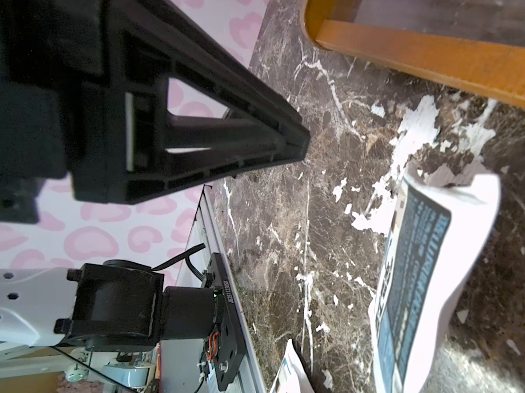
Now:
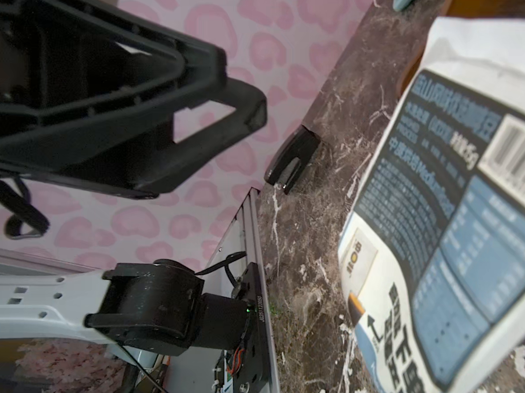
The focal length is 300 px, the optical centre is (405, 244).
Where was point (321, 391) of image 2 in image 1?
[288, 341]
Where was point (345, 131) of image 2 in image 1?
hidden
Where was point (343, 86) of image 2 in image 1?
[267, 53]
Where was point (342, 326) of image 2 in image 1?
[298, 276]
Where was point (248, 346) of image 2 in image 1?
[222, 328]
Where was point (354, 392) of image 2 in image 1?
[315, 330]
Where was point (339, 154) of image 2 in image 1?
hidden
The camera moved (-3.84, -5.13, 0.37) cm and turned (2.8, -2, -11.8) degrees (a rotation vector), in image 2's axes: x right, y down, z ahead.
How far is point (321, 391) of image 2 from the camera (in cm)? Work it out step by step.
In image 1: (288, 341)
Lens distortion: small, but non-square pixels can throw off triangulation
Depth by eye ≈ 27.8 cm
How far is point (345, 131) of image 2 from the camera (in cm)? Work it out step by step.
In image 1: hidden, so can't triangulate
Depth by eye ≈ 41.3 cm
